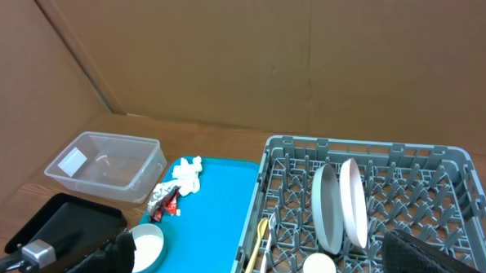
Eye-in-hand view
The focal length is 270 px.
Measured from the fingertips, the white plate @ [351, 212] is 428 mm away.
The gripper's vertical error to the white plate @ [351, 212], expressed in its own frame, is 238 mm down.
